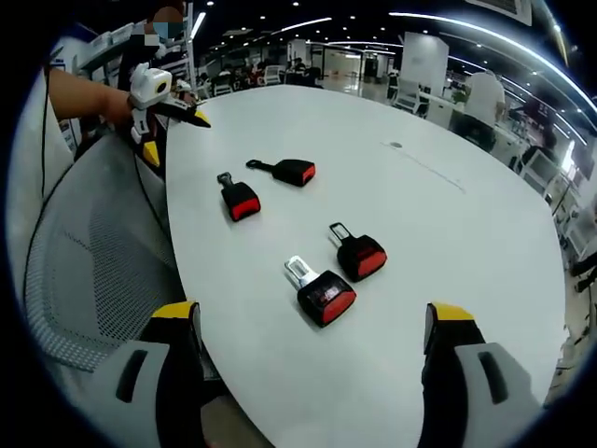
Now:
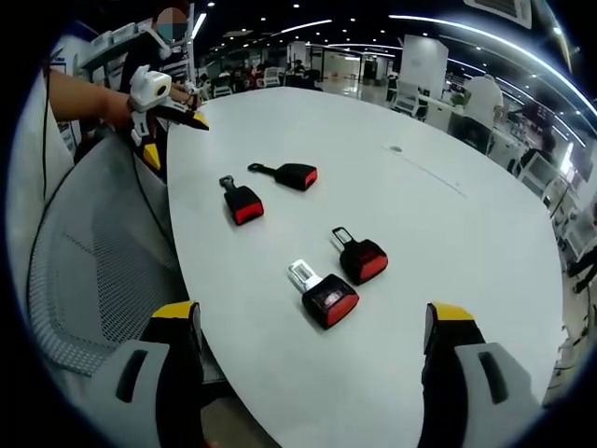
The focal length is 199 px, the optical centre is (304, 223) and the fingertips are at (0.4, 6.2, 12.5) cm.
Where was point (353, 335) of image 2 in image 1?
[350, 333]
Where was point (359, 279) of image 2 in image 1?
[357, 276]
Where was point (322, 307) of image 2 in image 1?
[318, 304]
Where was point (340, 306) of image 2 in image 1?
[337, 303]
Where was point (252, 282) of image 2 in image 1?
[248, 279]
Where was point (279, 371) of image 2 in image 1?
[274, 371]
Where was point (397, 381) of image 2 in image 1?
[396, 380]
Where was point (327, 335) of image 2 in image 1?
[324, 333]
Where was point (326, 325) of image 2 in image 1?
[322, 323]
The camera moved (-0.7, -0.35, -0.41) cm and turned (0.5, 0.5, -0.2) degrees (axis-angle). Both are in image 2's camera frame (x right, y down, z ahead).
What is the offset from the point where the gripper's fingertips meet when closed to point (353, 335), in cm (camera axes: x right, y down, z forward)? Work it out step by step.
Match in image 1: (350, 333)
Lens distortion: too large to triangulate
Depth by eye ≈ 19.6 cm
Right of the camera ≈ 5.6 cm
Down from the camera ≈ 12.8 cm
From the fingertips = (right, down, depth) − fingertips = (5.6, 12.8, 19.6) − (0.4, 6.2, 12.5) = (5.2, 6.6, 7.1) cm
Between the fingers? no
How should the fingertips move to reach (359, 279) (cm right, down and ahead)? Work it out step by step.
Match in image 1: (357, 276)
Lens distortion: small
Corrected for the turn = (357, 276) rotated by (-0.5, -0.5, 0.2) degrees = (355, 278)
Shift in x = 355 − 359 = -4 px, too small to triangulate
Depth by eye ≈ 23.8 cm
Right of the camera ≈ 7.0 cm
Down from the camera ≈ 7.1 cm
From the fingertips = (right, down, depth) − fingertips = (7.0, 7.1, 23.8) − (0.4, 6.2, 12.5) = (6.6, 0.9, 11.3) cm
Between the fingers? no
